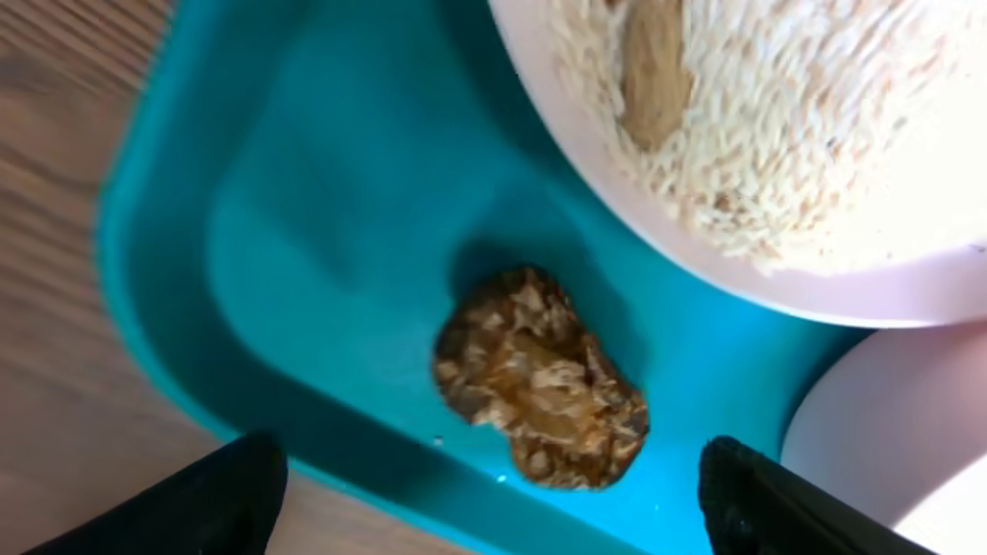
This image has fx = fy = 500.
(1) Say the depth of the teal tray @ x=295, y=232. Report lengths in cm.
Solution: It's 11.7 cm away.
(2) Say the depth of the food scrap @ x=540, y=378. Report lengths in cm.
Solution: It's 11.3 cm away.
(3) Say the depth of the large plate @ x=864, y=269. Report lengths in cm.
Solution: It's 11.8 cm away.
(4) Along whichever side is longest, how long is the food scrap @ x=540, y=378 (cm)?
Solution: 5.9 cm end to end.
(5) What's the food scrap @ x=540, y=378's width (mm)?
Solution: I'd say 32 mm.
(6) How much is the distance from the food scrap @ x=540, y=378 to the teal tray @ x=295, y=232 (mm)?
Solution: Estimated: 66 mm.
